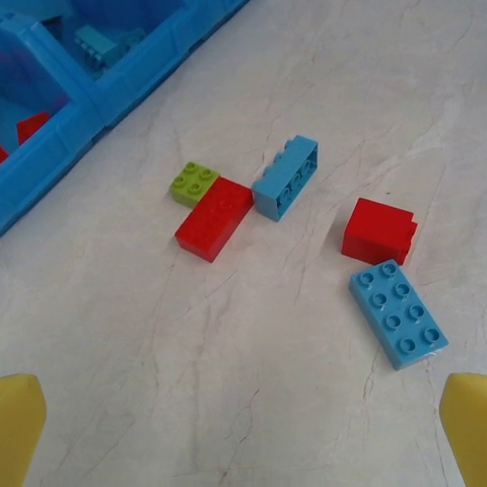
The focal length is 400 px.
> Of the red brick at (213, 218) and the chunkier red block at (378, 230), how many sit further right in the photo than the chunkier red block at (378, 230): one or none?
None.
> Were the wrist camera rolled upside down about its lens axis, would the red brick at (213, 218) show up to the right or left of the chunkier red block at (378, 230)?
Right.
